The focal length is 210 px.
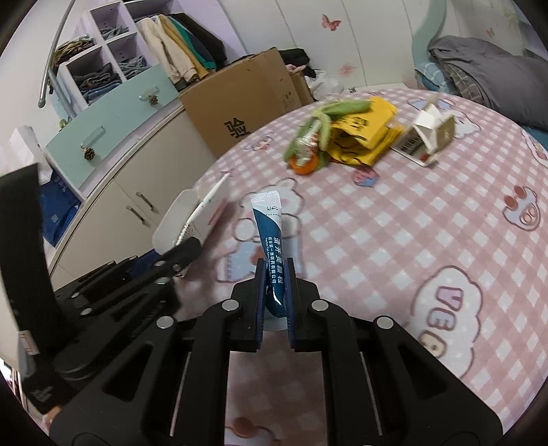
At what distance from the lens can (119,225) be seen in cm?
62.6

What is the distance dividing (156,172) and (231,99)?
0.441m

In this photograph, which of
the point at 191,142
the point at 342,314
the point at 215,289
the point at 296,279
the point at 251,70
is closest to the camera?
the point at 342,314

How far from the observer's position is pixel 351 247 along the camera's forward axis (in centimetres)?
14.8

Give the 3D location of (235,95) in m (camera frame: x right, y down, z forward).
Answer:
(-0.162, -0.478, 0.776)

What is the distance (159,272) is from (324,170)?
0.601ft

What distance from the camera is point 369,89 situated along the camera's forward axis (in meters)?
1.094

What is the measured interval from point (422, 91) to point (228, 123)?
81.7cm

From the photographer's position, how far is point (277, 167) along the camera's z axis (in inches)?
10.18

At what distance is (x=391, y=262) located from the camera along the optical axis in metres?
0.126

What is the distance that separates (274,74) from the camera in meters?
0.773

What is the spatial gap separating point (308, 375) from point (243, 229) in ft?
0.476

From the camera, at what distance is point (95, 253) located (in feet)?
1.723

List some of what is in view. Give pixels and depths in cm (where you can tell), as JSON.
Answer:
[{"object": "small torn box", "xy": [428, 133], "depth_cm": 14.6}, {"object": "grey duvet", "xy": [486, 82]}, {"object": "yellow packet", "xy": [363, 140], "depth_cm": 17.9}, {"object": "blue sachet", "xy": [270, 236], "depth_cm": 13.2}]

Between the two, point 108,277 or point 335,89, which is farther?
point 335,89

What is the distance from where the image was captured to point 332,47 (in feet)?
3.353

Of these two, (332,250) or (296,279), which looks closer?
(296,279)

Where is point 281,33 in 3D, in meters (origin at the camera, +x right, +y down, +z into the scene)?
(0.040, -1.160, 1.017)
